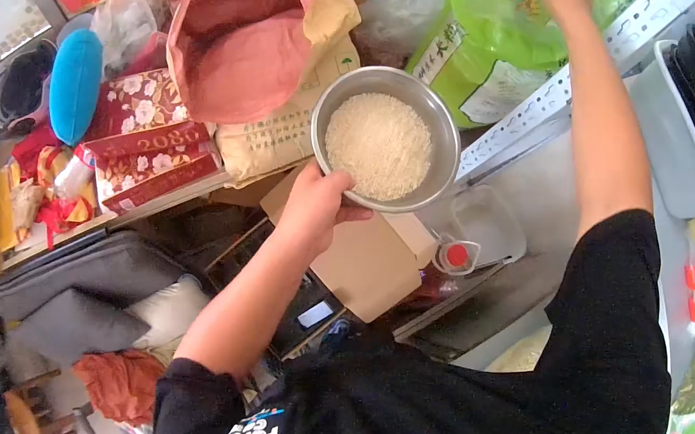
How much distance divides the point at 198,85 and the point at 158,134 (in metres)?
0.115

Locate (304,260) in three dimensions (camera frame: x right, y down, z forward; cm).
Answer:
(-4.7, 4.9, 36.3)

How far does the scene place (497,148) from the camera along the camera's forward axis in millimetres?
621

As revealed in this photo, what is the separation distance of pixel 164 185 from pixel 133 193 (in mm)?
66

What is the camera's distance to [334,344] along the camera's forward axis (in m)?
0.905

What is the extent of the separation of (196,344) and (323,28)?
45.1cm

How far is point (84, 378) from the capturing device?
2.275ft

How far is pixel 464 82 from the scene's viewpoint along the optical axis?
0.643 m

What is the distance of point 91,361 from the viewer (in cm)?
69.3

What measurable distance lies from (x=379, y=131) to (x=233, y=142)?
28.8cm

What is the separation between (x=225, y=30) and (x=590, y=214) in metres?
0.594

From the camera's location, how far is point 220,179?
0.638 metres

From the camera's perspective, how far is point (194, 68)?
1.610ft

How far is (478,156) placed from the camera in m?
0.672

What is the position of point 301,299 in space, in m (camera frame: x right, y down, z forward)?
(-0.133, 0.244, 0.959)

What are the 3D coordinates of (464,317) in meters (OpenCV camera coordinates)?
(0.334, 0.292, 0.885)

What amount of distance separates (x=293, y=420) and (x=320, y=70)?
594mm

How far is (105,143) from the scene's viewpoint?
516 millimetres
